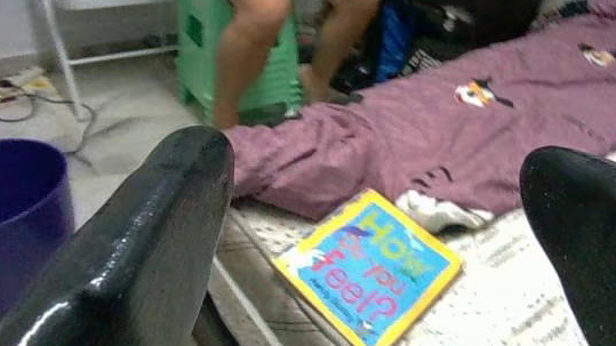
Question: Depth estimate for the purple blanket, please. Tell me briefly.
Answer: Roughly 838 millimetres.

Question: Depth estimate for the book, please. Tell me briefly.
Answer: Roughly 568 millimetres.

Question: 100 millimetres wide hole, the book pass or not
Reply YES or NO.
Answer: NO

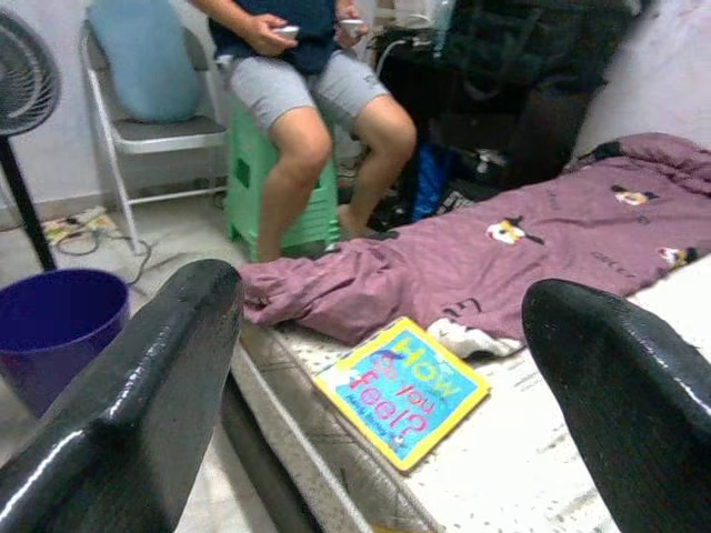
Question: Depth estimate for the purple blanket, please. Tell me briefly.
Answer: Roughly 1081 millimetres.

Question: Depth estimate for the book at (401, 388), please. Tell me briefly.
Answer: Roughly 591 millimetres.

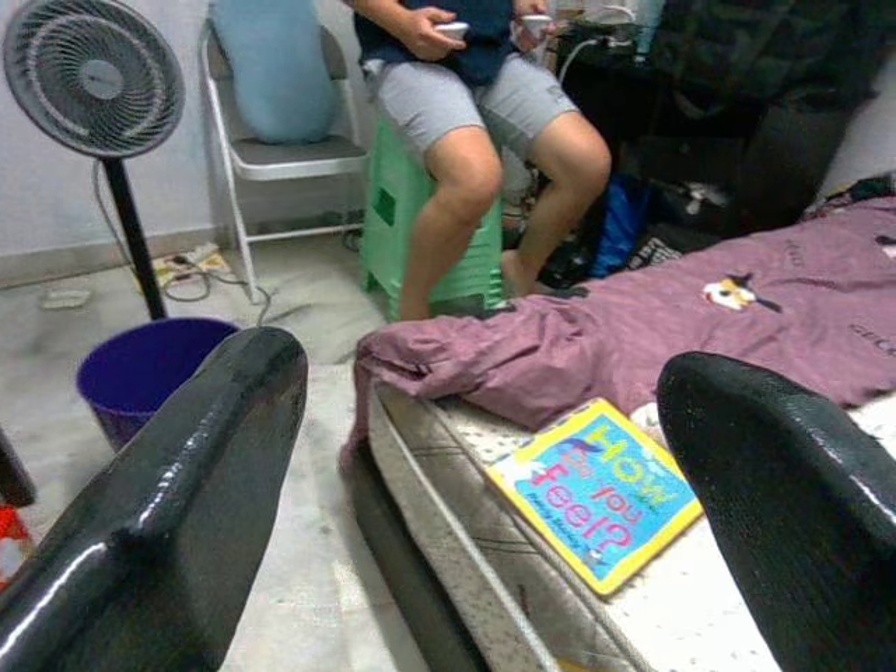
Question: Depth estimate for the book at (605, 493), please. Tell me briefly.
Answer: Roughly 576 millimetres.

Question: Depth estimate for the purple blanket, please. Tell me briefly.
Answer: Roughly 936 millimetres.

